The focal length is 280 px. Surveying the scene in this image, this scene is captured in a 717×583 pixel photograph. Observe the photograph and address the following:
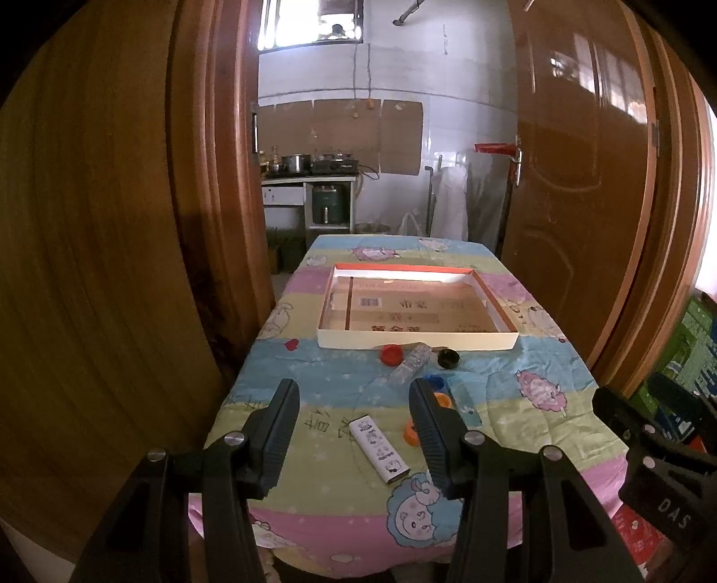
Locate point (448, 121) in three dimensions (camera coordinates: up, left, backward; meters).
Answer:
(1.611, -0.785, -1.805)

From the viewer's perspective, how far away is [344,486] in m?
0.220

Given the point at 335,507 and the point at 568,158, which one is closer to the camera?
the point at 335,507

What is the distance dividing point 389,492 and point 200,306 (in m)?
0.301

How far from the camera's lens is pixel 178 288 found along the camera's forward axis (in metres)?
0.237

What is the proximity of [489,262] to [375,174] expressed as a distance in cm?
172.8

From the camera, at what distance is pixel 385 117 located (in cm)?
183.3

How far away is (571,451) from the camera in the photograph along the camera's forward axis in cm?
22.0

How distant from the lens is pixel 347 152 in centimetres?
201.4

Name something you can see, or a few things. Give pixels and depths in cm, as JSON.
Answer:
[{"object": "red bottle cap", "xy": [391, 353], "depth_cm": 36.8}, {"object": "black round cap", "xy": [447, 358], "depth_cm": 35.8}, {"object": "white printed rectangular box", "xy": [380, 449], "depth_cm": 24.6}]

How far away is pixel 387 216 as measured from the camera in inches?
88.77

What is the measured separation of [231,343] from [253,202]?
0.206m

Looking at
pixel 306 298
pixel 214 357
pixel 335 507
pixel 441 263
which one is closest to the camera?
pixel 335 507

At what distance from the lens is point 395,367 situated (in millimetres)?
358

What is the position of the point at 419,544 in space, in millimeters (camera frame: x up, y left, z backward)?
(-197, -55, -169)

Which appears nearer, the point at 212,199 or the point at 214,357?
the point at 212,199

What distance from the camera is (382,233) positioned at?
2.118 metres

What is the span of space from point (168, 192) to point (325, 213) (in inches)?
71.96
